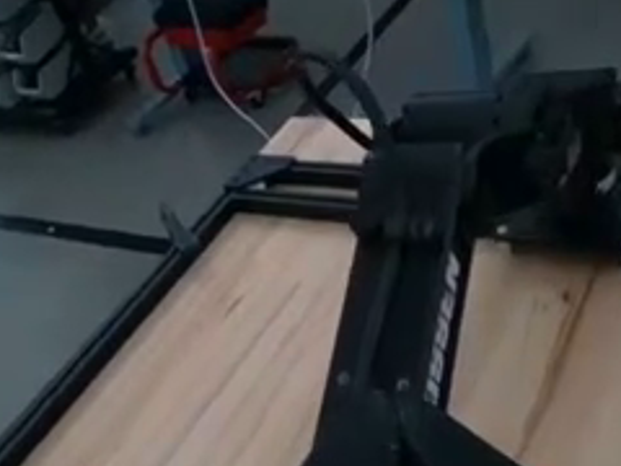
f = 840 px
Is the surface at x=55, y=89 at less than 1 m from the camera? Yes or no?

No

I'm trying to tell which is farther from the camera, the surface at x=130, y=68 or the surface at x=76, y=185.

It's the surface at x=130, y=68.

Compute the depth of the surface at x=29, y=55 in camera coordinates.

3.16 m or so.

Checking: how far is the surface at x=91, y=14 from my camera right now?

The depth is 3.38 m.

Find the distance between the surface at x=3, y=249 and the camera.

I'd estimate 2.74 m.

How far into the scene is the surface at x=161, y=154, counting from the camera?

The surface at x=161, y=154 sits about 2.97 m away.

